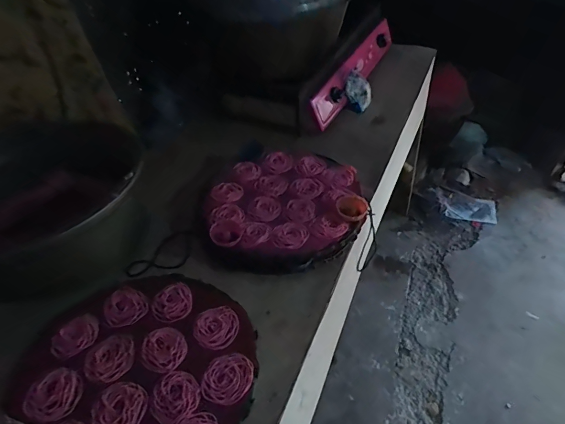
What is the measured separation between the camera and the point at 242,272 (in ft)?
2.321

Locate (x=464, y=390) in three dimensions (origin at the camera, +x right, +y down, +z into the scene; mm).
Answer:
(725, 710, 1440)

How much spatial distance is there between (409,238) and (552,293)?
0.707 metres

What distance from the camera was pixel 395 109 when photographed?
126.2 centimetres

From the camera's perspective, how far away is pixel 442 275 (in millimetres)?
1890

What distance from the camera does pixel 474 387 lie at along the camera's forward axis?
1451 mm

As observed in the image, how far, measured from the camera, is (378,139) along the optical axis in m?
1.203

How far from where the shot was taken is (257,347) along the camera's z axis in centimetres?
58.2

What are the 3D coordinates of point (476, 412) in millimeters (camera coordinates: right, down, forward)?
(740, 764, 1382)

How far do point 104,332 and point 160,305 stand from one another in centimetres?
10.0

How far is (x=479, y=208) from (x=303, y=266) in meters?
1.942

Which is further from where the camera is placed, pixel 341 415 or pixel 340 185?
pixel 341 415

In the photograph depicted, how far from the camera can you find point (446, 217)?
2146 millimetres

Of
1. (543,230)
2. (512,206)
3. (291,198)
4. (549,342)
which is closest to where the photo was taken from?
(291,198)

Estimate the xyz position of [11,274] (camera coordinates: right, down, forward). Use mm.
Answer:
(-599, 139, 800)

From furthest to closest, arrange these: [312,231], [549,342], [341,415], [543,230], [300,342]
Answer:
[543,230]
[549,342]
[341,415]
[312,231]
[300,342]

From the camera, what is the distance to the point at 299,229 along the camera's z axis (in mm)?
728

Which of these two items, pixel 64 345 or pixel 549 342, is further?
pixel 549 342

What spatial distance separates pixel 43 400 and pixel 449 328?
161.7cm

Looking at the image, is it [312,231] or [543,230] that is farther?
[543,230]

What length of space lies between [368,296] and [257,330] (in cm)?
127.1

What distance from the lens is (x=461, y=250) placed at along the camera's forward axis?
6.482 feet

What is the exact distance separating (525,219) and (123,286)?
2.219 meters
